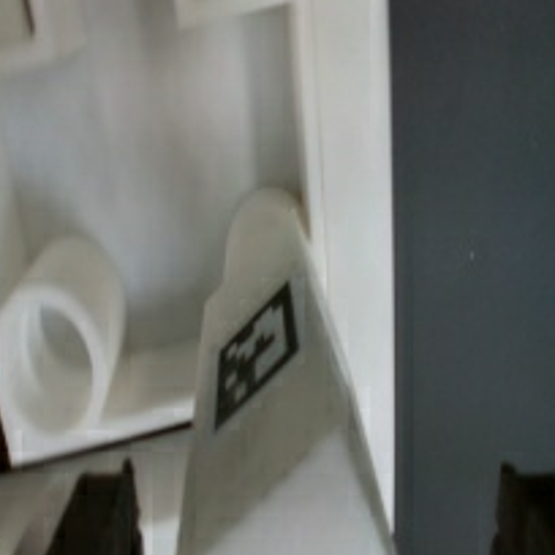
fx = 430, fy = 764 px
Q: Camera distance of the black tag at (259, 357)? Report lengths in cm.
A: 9.2 centimeters
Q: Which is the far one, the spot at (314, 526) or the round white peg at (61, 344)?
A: The round white peg at (61, 344)
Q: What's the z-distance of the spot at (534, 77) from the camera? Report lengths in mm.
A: 153 millimeters
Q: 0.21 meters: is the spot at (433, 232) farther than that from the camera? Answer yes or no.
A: No
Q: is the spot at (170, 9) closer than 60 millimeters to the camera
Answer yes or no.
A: No
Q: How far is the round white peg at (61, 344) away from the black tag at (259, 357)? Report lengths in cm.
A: 9.3 centimeters
